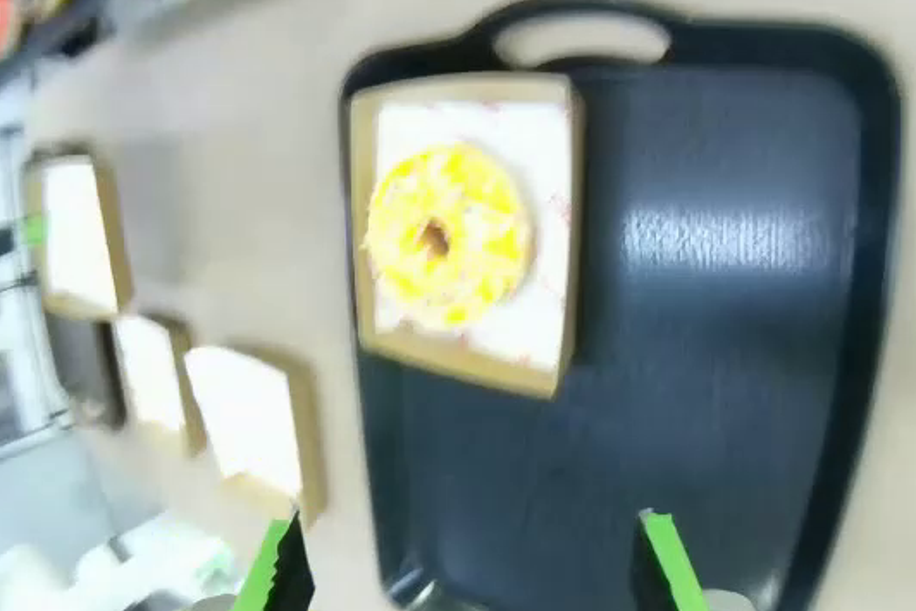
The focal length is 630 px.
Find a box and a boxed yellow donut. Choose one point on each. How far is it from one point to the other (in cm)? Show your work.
Box: at (517, 116), depth ≈ 26.0 cm
Boxed yellow donut: at (464, 159), depth ≈ 28.1 cm
Offset across the image ≈ 2.7 cm
Depth offset = 28.1 - 26.0 = 2.1 cm
Total distance = sqrt(offset across the image^2 + depth offset^2) = sqrt(2.7^2 + 2.1^2) = 3.4 cm
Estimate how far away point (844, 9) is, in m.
0.19
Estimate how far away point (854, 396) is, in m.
0.22
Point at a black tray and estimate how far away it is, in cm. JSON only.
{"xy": [713, 400], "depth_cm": 27.6}
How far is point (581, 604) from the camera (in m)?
0.36
